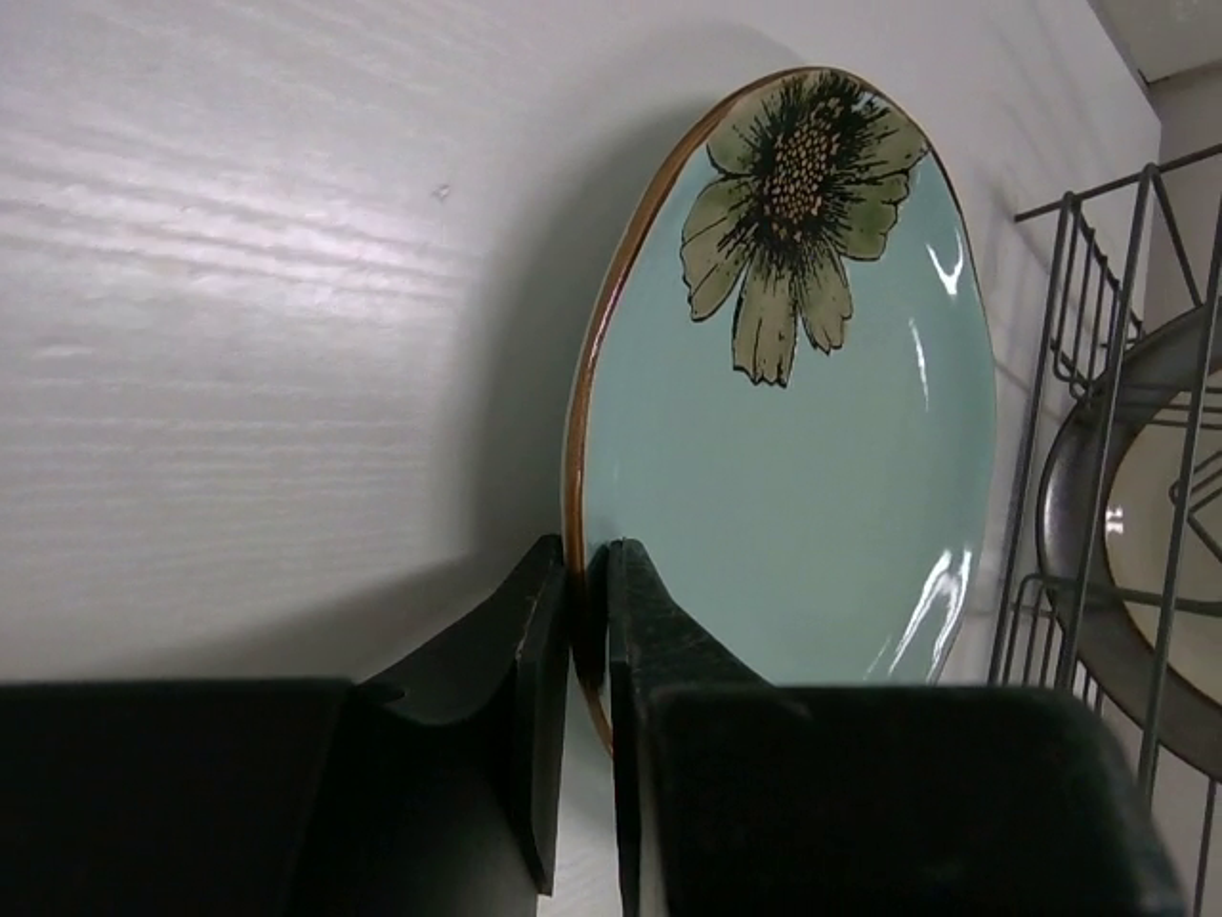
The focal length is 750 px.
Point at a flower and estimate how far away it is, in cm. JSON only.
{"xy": [812, 157], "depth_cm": 17.7}
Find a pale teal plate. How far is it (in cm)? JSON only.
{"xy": [783, 421], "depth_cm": 19.2}
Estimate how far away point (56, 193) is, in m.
0.090
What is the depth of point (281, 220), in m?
0.109
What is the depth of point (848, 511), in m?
0.218
